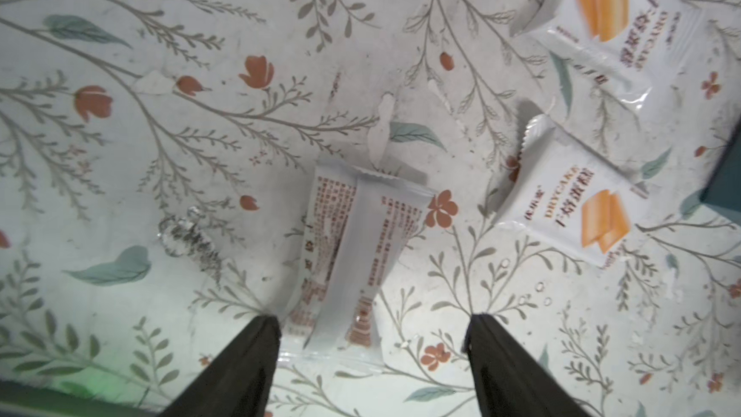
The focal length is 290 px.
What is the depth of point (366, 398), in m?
0.14
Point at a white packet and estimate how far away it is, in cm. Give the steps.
Pixel: (574, 201)
Edge pixels: (553, 245), (592, 153)
Size in pixels = sqrt((592 - 553)^2 + (245 - 153)^2) = 100 px
Actual size: about 4.5 cm
Depth = focal length * actual size / size in pixels = 290 * 4.5 / 100 = 13.1 cm
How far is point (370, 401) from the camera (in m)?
0.15
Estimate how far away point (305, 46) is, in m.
0.11
